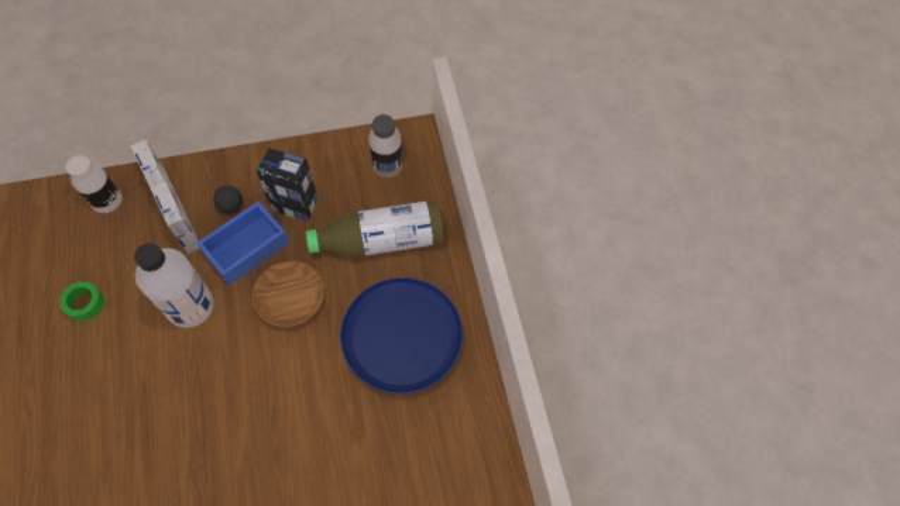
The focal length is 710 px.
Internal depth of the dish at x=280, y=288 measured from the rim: 0.016 meters
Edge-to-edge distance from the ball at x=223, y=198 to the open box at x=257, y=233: 0.019 meters
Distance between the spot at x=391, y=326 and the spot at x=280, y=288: 0.159 meters
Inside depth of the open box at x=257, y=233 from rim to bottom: 0.028 meters
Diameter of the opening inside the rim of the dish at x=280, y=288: 0.090 meters
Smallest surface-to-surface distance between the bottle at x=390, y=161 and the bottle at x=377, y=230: 0.069 meters
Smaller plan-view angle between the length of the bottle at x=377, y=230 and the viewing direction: 76 deg
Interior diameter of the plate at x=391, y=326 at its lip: 0.152 meters
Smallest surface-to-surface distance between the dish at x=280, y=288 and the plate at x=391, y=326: 0.034 meters
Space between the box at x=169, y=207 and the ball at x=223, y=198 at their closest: 0.040 meters
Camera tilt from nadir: 26 deg
